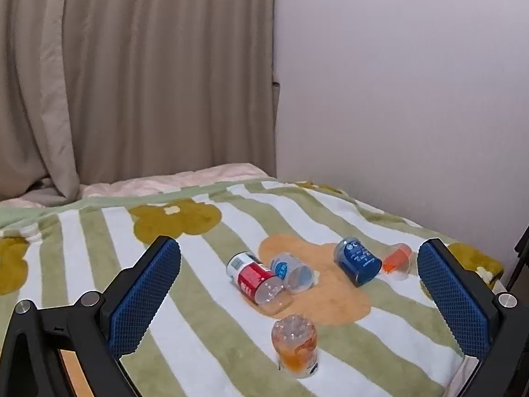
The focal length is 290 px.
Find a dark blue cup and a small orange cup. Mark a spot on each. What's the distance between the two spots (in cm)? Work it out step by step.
Dark blue cup: pixel (358, 260), depth: about 51.9 cm
Small orange cup: pixel (397, 262), depth: about 56.2 cm
Difference across the image: about 9.7 cm
Depth difference = 56.2 - 51.9 = 4.3 cm
Total distance = sqrt(difference across the image^2 + depth difference^2) = sqrt(9.7^2 + 4.3^2) = 10.6 cm
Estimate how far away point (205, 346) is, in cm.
34.9
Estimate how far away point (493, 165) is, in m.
0.693
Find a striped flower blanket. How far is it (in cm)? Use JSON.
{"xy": [70, 263], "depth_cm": 45.5}
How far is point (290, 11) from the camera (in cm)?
112.9
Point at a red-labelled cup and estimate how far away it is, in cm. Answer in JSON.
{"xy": [257, 281], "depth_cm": 45.9}
